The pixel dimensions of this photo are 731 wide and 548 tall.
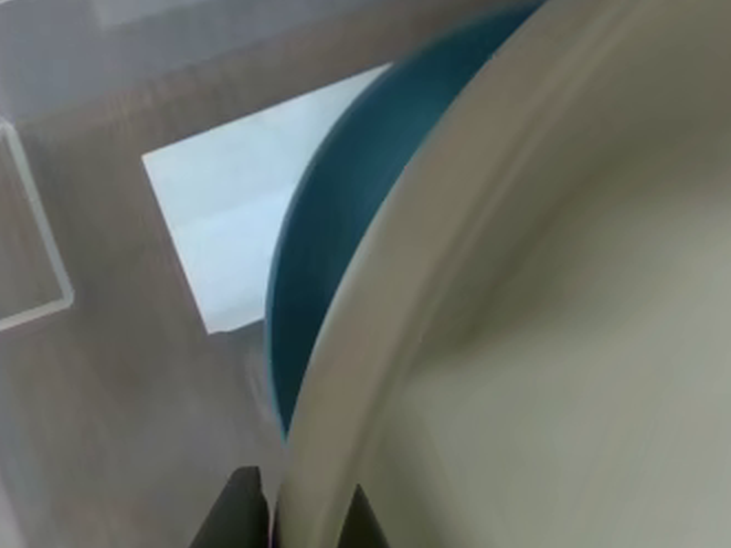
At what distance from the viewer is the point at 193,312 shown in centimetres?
26.5

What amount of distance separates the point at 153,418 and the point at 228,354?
0.037m

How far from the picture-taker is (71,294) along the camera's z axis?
25.8 centimetres

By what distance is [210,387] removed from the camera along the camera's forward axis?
0.876ft

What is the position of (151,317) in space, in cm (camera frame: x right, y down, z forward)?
(-8.1, 1.6, 26.3)

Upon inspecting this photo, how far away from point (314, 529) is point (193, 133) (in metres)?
0.211

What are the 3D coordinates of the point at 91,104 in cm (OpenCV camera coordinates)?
(-10.3, -6.4, 25.7)

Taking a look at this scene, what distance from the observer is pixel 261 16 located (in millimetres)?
264

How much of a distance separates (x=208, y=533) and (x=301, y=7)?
0.230m

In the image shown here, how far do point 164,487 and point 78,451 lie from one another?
0.035 meters

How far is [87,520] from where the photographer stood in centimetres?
26.2

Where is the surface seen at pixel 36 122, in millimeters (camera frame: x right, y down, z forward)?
(-124, -57, 254)

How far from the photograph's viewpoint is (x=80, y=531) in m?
0.262

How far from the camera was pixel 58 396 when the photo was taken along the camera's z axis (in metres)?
0.259

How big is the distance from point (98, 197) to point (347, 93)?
101mm

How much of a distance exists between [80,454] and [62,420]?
0.046 ft

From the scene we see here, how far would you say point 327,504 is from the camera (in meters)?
0.076

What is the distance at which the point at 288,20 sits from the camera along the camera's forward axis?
0.266 meters
